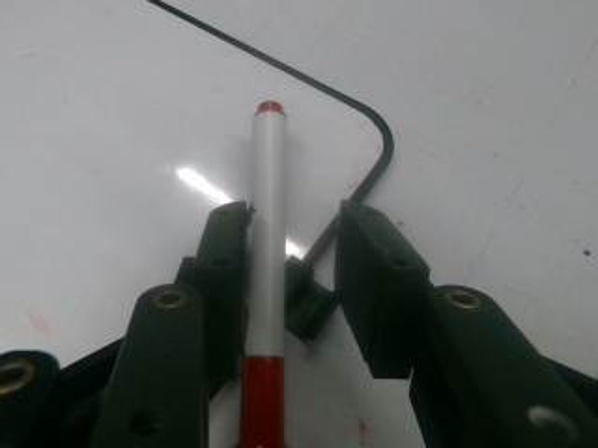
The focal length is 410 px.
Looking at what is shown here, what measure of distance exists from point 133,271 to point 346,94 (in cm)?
10.3

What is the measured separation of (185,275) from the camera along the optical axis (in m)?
0.083

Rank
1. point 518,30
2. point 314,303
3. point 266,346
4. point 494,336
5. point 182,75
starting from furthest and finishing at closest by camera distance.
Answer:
point 518,30 → point 182,75 → point 314,303 → point 266,346 → point 494,336

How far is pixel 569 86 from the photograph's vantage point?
172mm

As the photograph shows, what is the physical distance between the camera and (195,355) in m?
0.056

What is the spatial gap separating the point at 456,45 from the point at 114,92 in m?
0.142

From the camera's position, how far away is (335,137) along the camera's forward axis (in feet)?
0.470

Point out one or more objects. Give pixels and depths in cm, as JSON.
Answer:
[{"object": "marker", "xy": [268, 224], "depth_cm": 10.0}]

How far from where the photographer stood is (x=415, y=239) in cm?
13.0

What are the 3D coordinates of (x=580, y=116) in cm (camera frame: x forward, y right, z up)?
(16.4, 10.6, 4.1)

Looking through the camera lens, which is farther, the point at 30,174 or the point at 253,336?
the point at 30,174

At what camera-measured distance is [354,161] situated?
0.139m

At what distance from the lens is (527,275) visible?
129 millimetres

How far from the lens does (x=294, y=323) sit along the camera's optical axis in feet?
0.356

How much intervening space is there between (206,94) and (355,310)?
0.101 m

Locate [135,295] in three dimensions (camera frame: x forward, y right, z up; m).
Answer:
(0.109, -0.045, -0.020)

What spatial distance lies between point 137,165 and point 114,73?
0.150ft

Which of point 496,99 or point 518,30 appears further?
point 518,30
